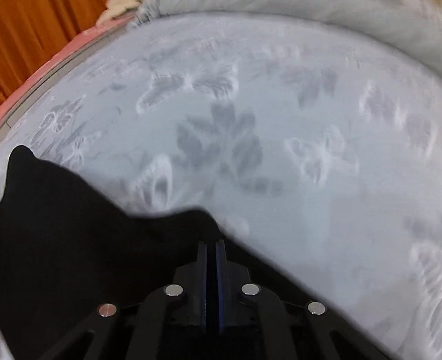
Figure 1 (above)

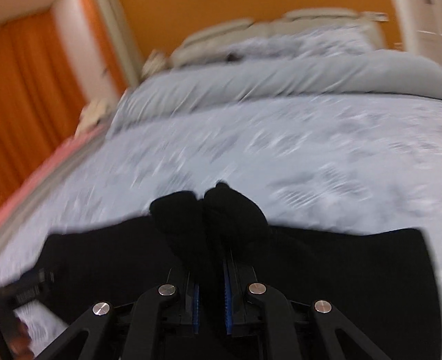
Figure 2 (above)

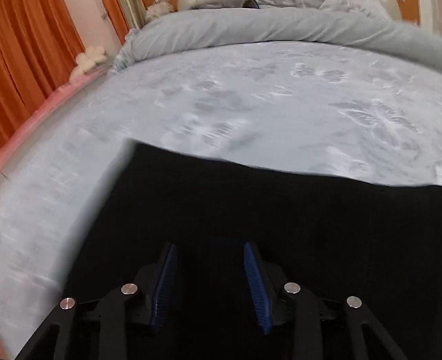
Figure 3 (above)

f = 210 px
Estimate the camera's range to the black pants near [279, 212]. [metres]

0.156 m

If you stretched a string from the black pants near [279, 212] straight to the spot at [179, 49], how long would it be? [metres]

0.960 m

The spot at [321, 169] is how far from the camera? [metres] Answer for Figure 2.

0.339 m

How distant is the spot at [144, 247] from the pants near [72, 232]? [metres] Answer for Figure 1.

0.071 m

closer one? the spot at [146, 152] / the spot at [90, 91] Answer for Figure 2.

the spot at [146, 152]

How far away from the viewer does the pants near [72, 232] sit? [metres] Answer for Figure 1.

0.142 m

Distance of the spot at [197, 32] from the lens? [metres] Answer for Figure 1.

0.457 m

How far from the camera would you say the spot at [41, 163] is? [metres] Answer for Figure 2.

1.661 m

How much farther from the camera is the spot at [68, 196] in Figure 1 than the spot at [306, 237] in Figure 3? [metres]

0.029 m

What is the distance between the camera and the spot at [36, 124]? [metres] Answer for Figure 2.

1.561 m

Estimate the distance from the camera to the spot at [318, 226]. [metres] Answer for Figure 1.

0.140 m

